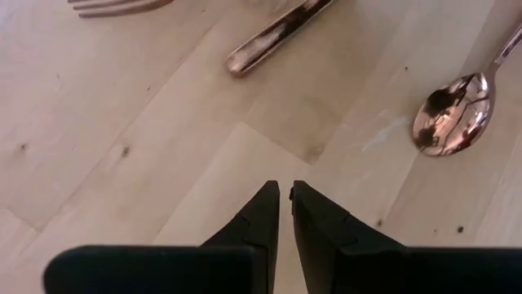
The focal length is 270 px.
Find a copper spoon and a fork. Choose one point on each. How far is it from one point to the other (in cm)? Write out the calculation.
Copper spoon: at (259, 46), depth ≈ 15.4 cm
Fork: at (108, 11), depth ≈ 15.2 cm
Gap in the image plane ≈ 9.1 cm
Depth gap = 15.4 − 15.2 = 0.2 cm
Distance = √(gap in the image plane² + depth gap²) = √(9.1² + 0.2²) = 9.1 cm
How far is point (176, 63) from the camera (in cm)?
14.9
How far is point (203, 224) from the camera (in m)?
0.13
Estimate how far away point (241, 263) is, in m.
0.04
